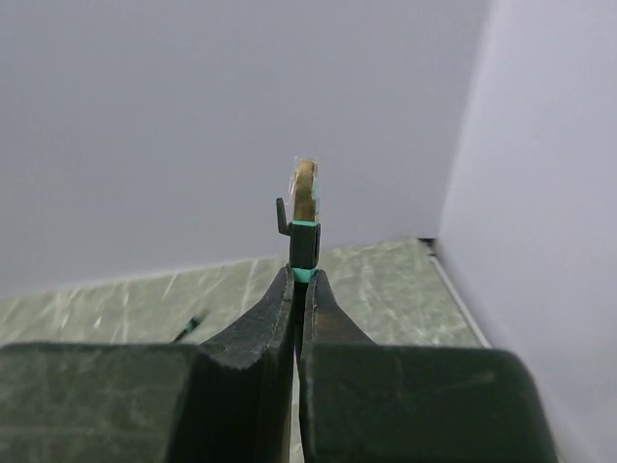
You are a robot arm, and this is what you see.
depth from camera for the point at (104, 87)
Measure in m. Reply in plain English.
The point at (104, 87) lies at roughly 0.494 m from the camera.
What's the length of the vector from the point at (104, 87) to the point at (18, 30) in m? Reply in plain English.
The Euclidean distance from the point at (104, 87) to the point at (18, 30) measures 0.098 m.
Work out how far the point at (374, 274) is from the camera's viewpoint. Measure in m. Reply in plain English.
The estimated depth of the point at (374, 274) from the camera is 0.702 m.
